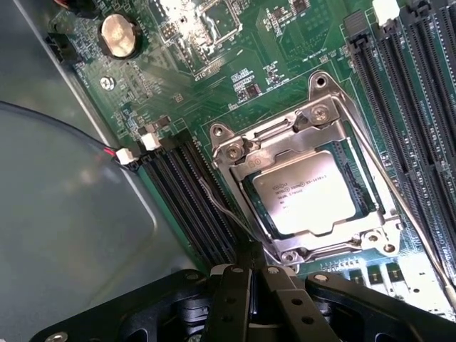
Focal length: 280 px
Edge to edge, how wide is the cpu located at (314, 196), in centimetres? ~4.3 centimetres
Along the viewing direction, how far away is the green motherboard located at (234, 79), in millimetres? ~139 millimetres
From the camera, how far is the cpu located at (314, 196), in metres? ~0.142 metres
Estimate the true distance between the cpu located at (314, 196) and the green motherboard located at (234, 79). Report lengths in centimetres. ~7.1 centimetres
